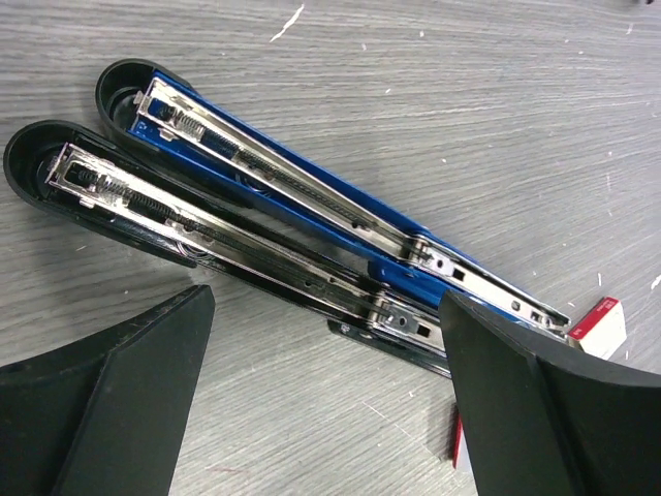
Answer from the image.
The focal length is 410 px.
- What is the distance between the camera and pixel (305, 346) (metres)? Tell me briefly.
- The distance between the lens and pixel (305, 346) is 0.19 metres.
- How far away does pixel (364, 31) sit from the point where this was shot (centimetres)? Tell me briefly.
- Pixel (364, 31) lies at roughly 20 centimetres from the camera.
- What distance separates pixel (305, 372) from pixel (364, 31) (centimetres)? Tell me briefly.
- The straight-line distance between pixel (305, 372) and pixel (364, 31) is 17 centimetres.
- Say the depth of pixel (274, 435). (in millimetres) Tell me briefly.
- The camera sees pixel (274, 435) at a depth of 187 millimetres.
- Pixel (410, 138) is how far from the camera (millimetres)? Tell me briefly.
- Along the camera's viewing axis, pixel (410, 138) is 222 millimetres out.
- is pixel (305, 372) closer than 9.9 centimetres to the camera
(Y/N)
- N
